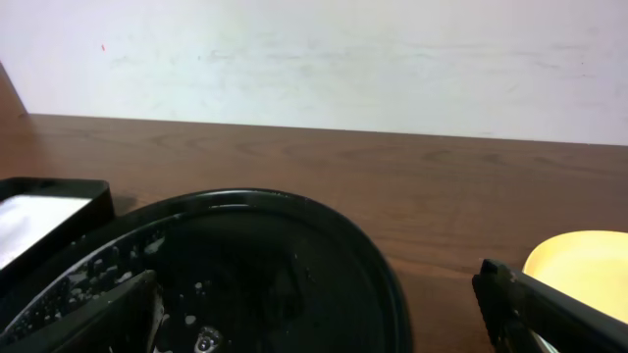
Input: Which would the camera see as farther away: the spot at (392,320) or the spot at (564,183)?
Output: spot at (564,183)
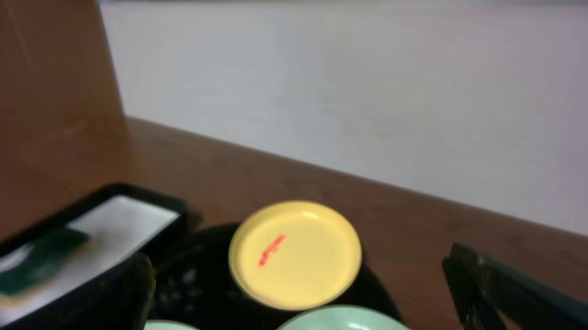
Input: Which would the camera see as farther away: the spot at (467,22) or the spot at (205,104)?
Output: spot at (205,104)
